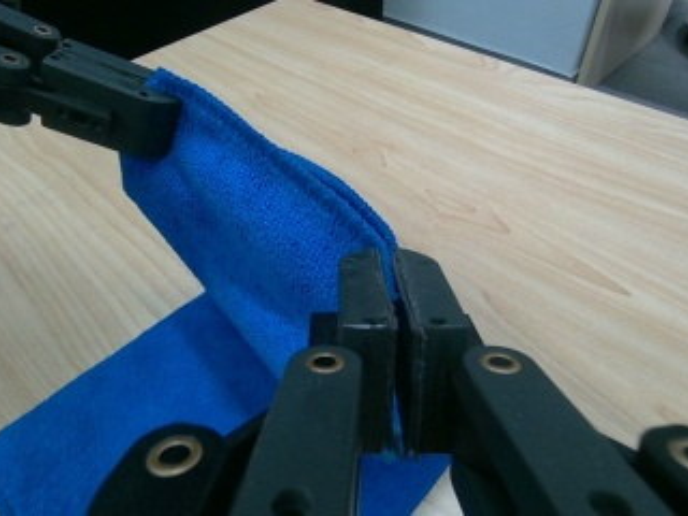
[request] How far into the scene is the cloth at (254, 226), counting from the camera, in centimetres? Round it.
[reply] 13 centimetres
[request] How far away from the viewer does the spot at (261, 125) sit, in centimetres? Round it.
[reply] 38 centimetres
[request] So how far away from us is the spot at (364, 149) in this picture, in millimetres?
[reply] 347 millimetres
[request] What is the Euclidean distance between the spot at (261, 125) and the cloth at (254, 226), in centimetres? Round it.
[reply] 27 centimetres
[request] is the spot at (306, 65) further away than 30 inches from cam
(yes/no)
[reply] no
